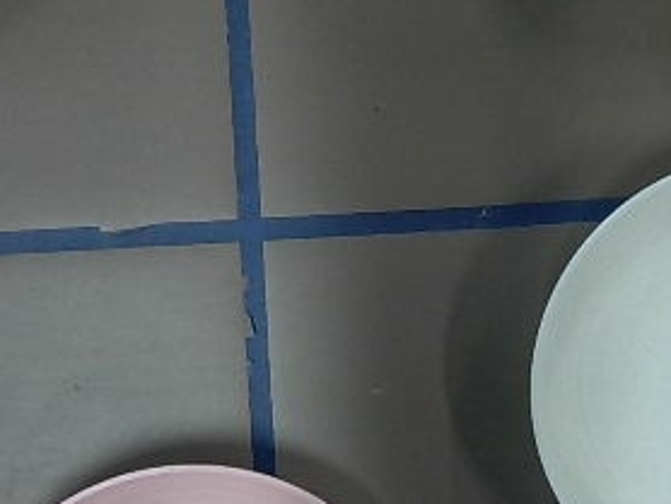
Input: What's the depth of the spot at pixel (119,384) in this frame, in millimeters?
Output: 501
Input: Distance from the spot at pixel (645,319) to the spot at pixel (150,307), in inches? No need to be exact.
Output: 9
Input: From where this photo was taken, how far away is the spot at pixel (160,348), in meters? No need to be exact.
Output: 0.50
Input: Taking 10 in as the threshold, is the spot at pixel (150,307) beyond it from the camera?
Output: yep
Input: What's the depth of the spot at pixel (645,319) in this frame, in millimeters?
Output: 491
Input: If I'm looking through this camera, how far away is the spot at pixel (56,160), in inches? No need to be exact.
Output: 19
